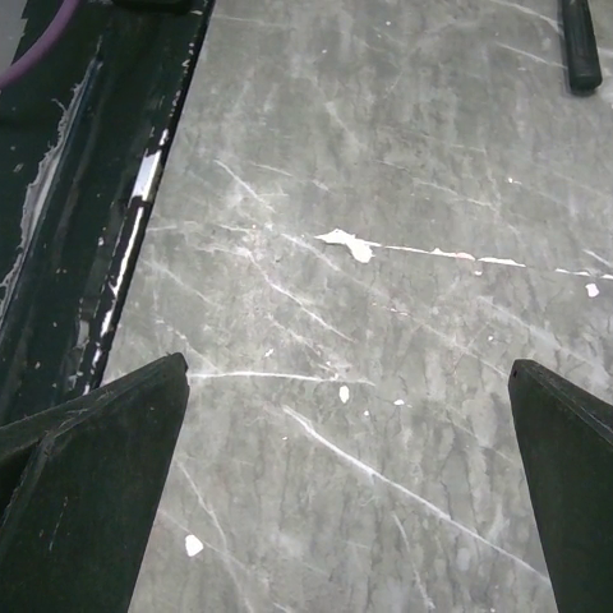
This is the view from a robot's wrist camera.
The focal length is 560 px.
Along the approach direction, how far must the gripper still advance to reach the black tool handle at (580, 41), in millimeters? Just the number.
245
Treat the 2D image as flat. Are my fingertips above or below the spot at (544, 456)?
above
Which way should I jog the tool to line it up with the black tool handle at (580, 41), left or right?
right
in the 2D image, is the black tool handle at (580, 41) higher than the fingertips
yes
